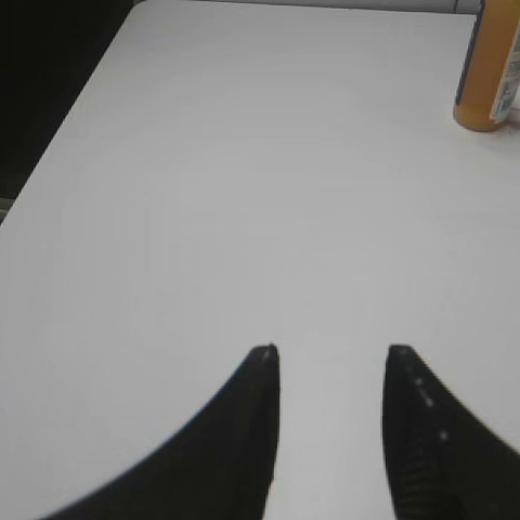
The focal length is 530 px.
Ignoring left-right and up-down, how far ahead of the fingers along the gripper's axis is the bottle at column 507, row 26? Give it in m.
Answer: 0.356 meters.
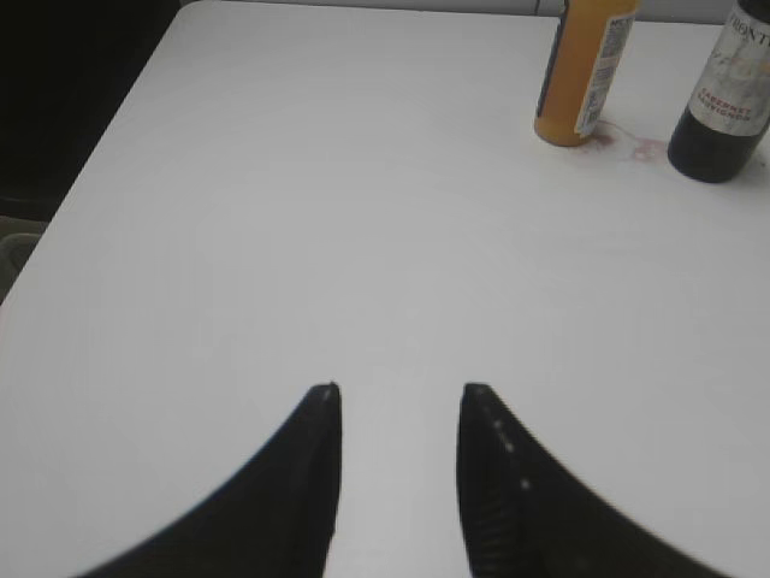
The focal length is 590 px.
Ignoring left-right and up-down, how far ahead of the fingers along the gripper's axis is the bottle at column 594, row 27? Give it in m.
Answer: 0.355 meters.
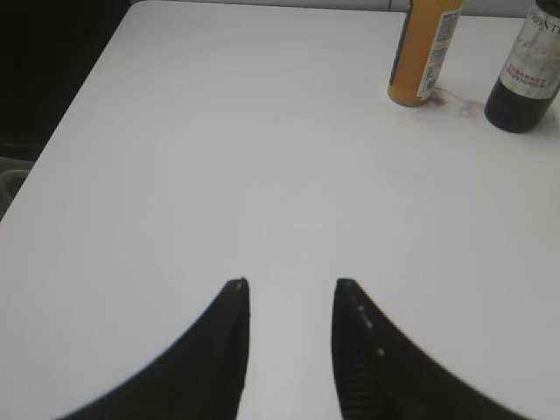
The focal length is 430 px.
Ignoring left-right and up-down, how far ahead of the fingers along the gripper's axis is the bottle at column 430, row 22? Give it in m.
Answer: 0.357 meters.
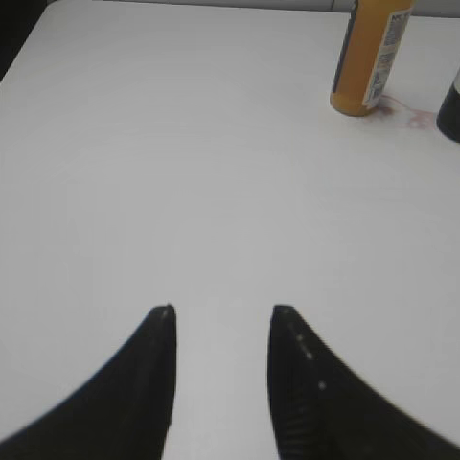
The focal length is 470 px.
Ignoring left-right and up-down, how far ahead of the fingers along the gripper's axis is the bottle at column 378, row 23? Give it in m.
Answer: 0.356 meters.
